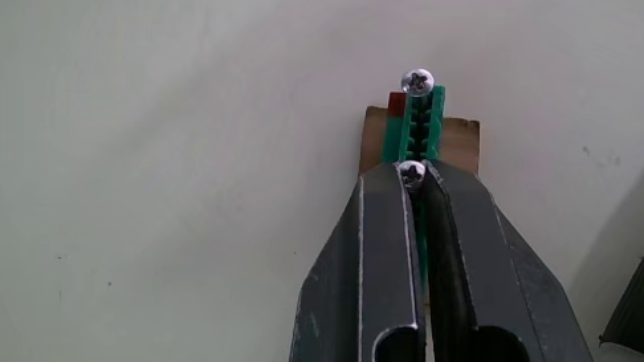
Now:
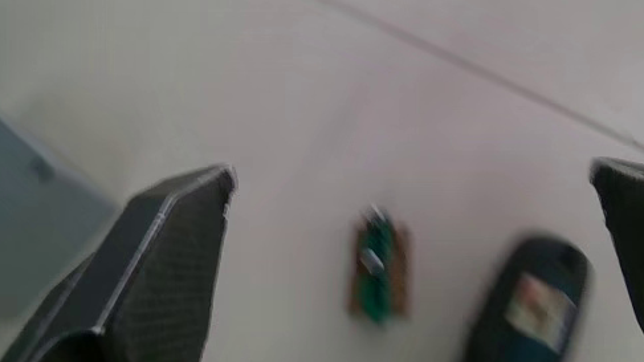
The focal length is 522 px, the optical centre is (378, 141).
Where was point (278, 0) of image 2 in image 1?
out of view
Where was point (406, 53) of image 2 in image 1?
out of view
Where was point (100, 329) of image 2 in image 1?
on the gripper
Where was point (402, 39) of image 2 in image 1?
out of view
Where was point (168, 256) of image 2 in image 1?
on the gripper
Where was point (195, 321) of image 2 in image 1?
on the gripper
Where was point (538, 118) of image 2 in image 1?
out of view
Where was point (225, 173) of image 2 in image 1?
on the gripper
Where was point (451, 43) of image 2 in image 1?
out of view
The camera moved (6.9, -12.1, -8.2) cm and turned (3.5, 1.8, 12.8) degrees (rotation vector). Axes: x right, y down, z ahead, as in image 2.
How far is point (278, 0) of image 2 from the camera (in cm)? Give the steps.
In image 1: out of view, so can't triangulate
Estimated depth ≈ 29.6 cm
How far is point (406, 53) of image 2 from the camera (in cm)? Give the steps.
In image 1: out of view, so can't triangulate
Estimated depth ≈ 27.5 cm
